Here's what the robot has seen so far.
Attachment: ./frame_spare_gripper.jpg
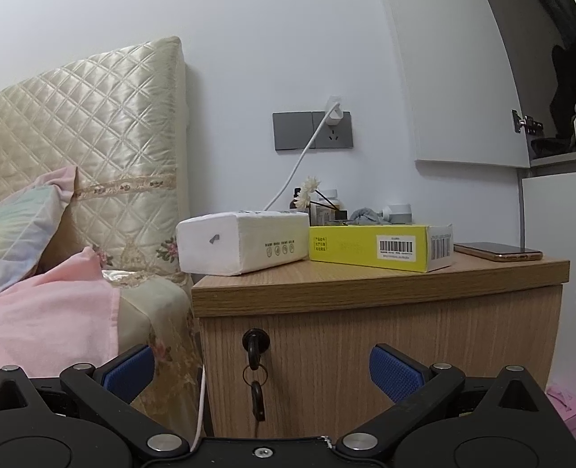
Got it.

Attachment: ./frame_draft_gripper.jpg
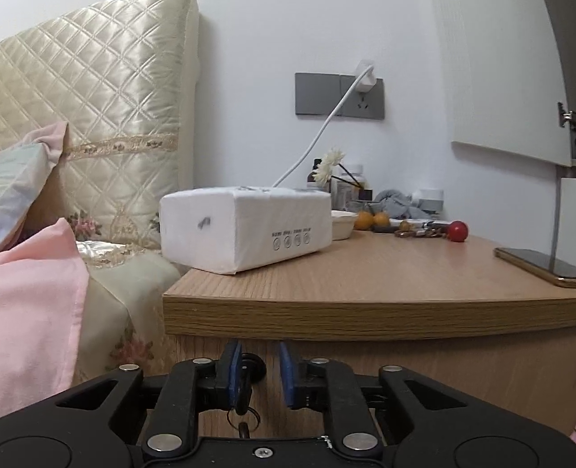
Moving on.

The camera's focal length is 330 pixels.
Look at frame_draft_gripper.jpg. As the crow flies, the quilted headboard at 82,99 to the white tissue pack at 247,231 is 46.8 centimetres.
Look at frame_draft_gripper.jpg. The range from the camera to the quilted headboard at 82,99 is 46.4 centimetres.
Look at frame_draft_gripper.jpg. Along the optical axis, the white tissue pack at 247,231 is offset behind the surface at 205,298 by 4.3 centimetres.
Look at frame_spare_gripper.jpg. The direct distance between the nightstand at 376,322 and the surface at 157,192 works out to 46.0 centimetres.
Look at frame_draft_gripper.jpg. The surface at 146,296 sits 34.9 centimetres from the camera.
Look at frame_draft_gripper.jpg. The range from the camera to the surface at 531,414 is 20.6 centimetres.
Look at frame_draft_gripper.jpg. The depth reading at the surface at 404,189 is 62.7 centimetres.
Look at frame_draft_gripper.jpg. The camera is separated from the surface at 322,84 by 59.8 centimetres.
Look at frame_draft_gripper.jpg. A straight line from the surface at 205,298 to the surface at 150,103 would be 43.0 centimetres long.
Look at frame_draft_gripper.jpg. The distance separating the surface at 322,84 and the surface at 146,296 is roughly 49.2 centimetres.
